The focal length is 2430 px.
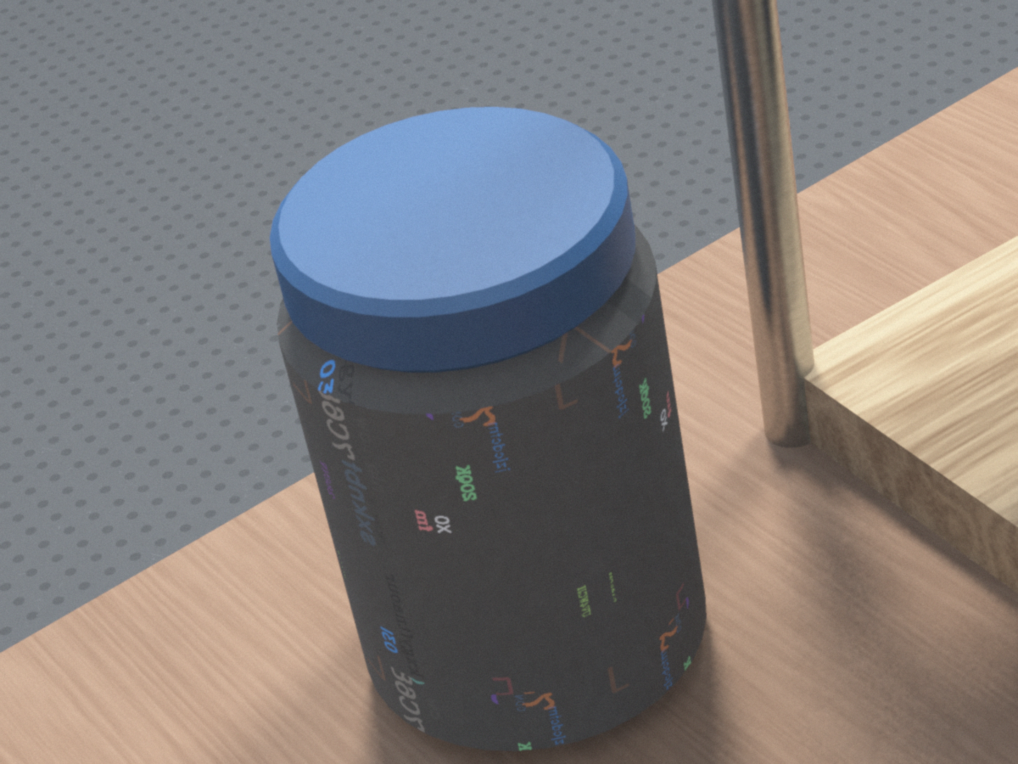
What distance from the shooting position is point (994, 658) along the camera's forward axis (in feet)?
1.50

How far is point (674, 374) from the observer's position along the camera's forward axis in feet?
1.77

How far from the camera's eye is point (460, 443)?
1.324ft

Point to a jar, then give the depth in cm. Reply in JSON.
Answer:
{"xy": [492, 424], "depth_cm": 40.2}

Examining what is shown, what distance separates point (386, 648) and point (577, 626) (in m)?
0.04

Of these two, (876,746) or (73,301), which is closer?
(876,746)

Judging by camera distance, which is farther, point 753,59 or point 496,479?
point 753,59

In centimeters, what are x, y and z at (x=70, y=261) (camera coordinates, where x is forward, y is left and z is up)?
(178.3, 32.2, 8.9)

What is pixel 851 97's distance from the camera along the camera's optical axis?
1.79 m

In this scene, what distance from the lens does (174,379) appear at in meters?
1.65

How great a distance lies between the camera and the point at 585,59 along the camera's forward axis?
74.59 inches

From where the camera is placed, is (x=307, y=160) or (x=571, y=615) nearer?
(x=571, y=615)

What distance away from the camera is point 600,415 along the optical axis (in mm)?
410

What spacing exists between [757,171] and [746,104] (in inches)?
0.60

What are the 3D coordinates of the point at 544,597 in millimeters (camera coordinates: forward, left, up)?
(426, -6, -38)

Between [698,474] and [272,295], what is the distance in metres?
1.21

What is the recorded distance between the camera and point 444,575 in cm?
42.3

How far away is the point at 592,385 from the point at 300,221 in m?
0.06
